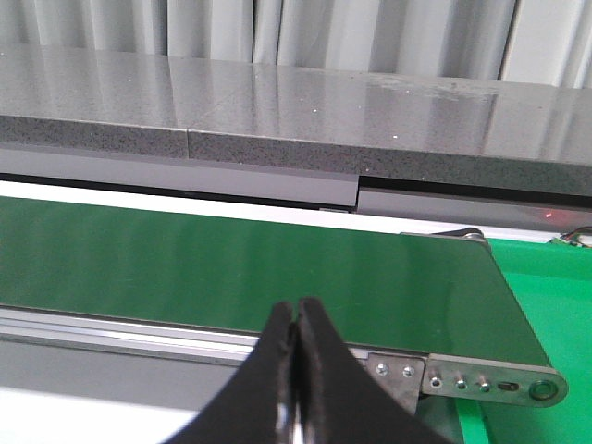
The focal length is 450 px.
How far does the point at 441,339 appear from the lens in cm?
28.5

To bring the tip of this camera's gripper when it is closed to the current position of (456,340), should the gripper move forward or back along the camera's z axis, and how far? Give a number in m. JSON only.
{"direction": "forward", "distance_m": 0.168}

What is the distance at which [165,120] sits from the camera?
0.604 m

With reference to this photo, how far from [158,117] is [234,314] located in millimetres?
401

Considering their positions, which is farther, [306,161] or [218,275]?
[306,161]

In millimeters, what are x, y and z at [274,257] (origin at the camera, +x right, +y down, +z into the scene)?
(-15, 37, 362)

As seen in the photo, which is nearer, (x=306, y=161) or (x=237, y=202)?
(x=306, y=161)

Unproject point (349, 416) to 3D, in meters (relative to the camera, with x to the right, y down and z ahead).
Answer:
(0.008, 0.030, 0.066)

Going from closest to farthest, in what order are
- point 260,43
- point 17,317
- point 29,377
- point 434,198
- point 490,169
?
1. point 17,317
2. point 29,377
3. point 490,169
4. point 434,198
5. point 260,43

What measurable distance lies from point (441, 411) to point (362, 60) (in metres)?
0.921

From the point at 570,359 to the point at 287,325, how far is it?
1.229ft

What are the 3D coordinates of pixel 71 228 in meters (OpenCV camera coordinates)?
(-0.187, 0.014, 0.387)

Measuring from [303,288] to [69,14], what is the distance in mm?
1110

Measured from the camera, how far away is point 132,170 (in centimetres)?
60.9

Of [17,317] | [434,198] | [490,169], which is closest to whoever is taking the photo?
[17,317]

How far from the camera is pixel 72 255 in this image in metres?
0.349

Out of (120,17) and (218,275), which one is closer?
(218,275)

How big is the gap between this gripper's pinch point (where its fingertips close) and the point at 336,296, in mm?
207

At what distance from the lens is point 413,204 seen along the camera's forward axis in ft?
1.961

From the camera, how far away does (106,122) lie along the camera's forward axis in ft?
1.905

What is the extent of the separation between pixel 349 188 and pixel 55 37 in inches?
37.22

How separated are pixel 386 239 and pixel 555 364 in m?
0.166

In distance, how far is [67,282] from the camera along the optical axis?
1.042 feet

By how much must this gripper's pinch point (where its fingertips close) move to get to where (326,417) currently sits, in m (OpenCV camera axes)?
(0.002, -0.002, -0.050)

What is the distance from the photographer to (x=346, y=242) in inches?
15.28

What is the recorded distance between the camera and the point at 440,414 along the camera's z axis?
1.009 ft

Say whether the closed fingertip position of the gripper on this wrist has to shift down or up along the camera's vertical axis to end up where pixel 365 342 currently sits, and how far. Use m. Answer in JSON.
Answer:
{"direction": "down", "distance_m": 0.048}
